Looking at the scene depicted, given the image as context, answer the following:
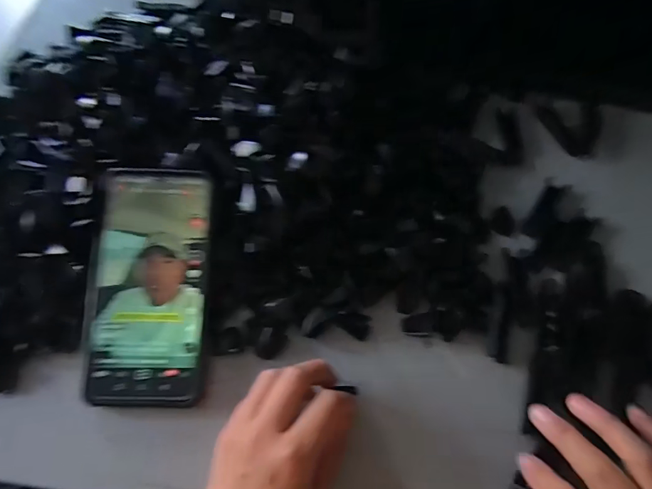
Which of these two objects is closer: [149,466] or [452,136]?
[149,466]

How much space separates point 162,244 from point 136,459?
148mm

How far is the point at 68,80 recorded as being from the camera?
36.7 centimetres

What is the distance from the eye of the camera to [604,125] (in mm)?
425

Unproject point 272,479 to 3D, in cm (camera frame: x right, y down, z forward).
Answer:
(-2.9, 12.9, 23.3)

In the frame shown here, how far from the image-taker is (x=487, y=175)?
39.2cm

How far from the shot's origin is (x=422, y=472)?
0.293 meters

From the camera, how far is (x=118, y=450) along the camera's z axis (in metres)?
0.289

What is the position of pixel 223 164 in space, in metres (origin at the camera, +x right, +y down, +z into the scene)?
(-0.078, -0.060, 0.344)

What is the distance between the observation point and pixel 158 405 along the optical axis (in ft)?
0.970

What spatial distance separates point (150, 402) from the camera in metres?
0.296

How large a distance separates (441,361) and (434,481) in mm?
83

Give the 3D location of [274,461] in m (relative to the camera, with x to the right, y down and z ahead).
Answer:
(-0.028, 0.120, 0.234)

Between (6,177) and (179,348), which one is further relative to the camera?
(6,177)

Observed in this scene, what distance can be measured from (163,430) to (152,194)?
0.168 meters

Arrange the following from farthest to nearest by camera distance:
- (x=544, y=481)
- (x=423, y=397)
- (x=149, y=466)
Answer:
1. (x=423, y=397)
2. (x=149, y=466)
3. (x=544, y=481)

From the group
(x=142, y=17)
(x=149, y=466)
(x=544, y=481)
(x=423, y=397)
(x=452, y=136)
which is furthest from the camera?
(x=142, y=17)

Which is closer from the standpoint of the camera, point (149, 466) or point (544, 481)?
point (544, 481)

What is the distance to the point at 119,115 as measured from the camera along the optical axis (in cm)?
35.8

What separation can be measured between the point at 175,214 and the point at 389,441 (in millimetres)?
224

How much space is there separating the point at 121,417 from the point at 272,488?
0.128m

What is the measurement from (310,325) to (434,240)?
119 mm

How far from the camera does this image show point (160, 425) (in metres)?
0.291
